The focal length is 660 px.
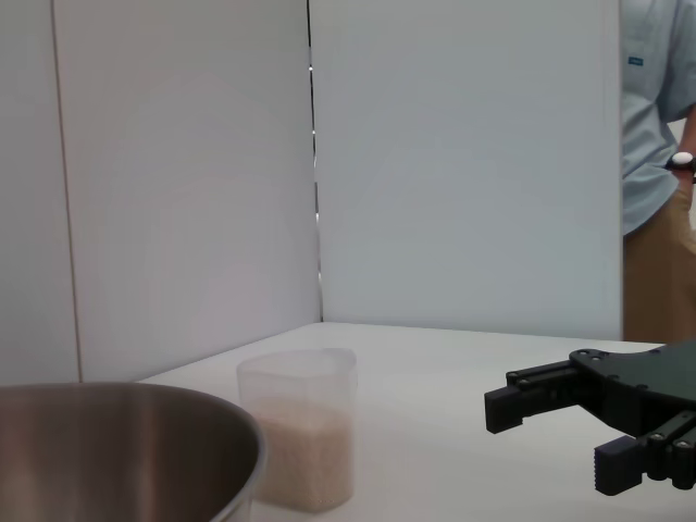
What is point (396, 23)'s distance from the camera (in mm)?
831

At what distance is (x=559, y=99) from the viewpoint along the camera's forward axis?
732 millimetres

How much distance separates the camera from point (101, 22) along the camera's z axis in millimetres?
613

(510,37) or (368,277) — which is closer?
(510,37)

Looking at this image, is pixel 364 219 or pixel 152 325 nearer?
pixel 152 325

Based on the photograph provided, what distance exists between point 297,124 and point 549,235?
1.160 feet

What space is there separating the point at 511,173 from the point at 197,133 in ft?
1.178

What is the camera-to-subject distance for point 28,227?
559 mm

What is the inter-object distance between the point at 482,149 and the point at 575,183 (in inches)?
4.55

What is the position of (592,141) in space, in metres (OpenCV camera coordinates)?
(0.270, -0.131, 0.719)

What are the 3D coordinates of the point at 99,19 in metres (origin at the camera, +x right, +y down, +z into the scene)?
(-0.220, -0.224, 0.610)

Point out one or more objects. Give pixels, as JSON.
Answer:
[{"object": "bowl", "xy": [120, 447]}, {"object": "bystander", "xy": [659, 162]}]

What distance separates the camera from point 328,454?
0.363m

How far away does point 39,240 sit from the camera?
22.38 inches

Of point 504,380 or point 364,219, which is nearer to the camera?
point 504,380

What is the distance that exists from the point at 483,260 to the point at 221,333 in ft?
1.062

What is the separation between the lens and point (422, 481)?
401 millimetres

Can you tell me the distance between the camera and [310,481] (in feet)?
1.187
